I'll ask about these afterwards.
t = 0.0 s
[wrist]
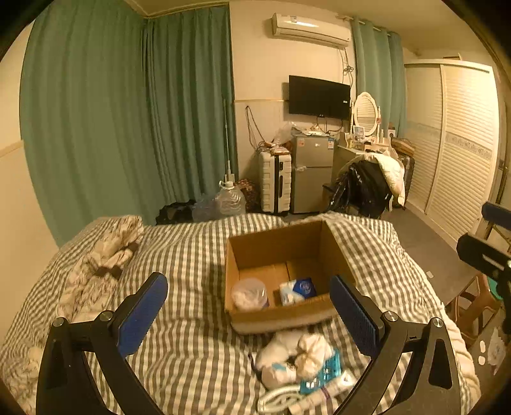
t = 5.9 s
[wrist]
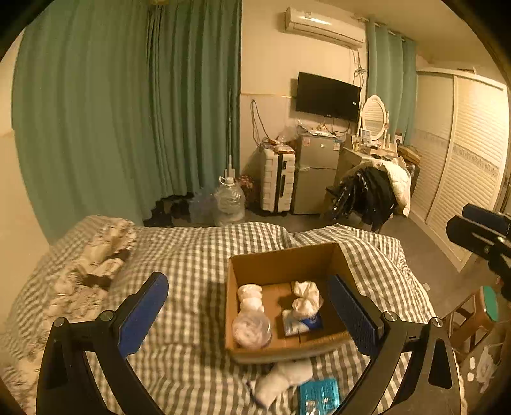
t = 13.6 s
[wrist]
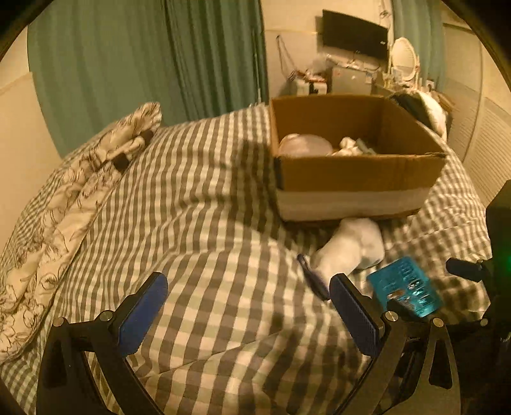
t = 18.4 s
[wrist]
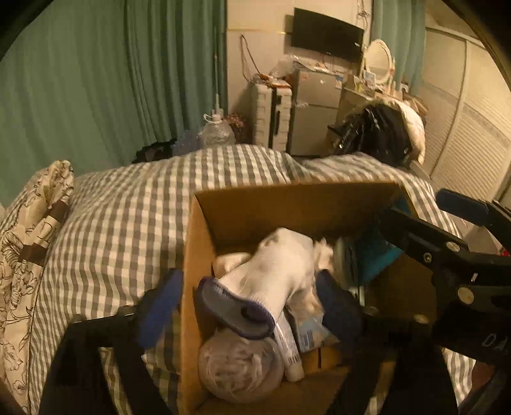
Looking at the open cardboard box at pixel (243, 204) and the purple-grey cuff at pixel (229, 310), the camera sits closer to the purple-grey cuff.
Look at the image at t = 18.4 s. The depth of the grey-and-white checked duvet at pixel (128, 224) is 216 millimeters.
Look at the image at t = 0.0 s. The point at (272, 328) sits 308 millimeters from the camera.
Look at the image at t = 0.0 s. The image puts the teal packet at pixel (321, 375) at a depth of 239 millimeters.
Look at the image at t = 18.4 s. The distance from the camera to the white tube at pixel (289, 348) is 169 millimeters.
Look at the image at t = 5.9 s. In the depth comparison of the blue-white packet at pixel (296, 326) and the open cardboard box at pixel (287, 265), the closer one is the blue-white packet.
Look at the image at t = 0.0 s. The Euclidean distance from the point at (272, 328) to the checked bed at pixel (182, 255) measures 270 millimeters.
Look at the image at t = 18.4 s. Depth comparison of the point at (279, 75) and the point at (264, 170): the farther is the point at (279, 75).
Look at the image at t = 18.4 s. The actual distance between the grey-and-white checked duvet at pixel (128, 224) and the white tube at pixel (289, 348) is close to 237 millimeters.
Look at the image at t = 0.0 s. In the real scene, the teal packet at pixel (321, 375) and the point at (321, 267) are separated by 255 millimeters, point to point.
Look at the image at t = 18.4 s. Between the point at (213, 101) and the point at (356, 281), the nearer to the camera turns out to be the point at (356, 281).
